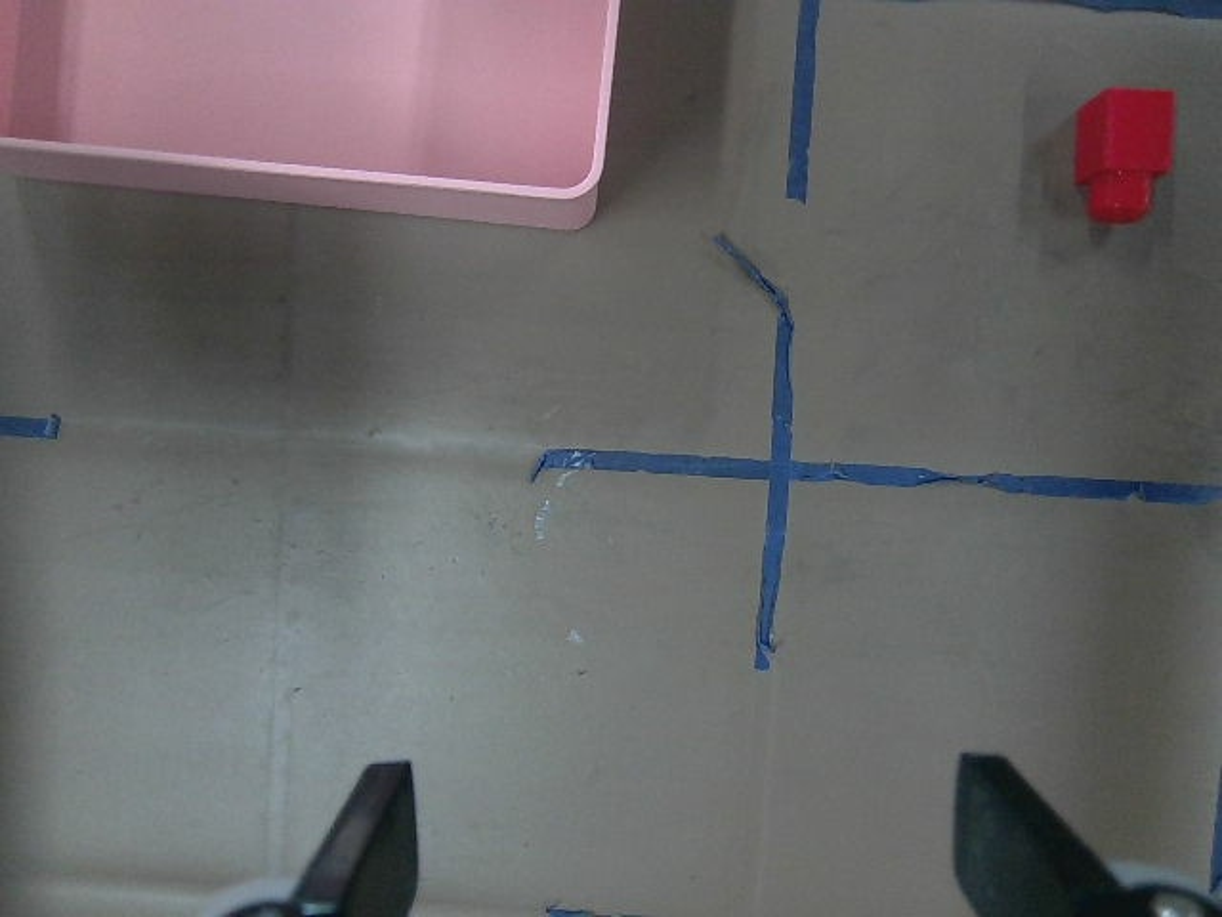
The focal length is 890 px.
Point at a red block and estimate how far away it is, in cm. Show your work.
Position in the image: (1123, 155)
Edges: (1124, 88), (1124, 224)
Size in pixels = 224 - 88 = 136 px
Physical size ≈ 6.1 cm
Depth = focal length * physical size / size in pixels = 890 * 6.1 / 136 = 39.9 cm
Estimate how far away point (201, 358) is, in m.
0.454
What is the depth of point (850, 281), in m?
0.442
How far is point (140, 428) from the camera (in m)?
0.457
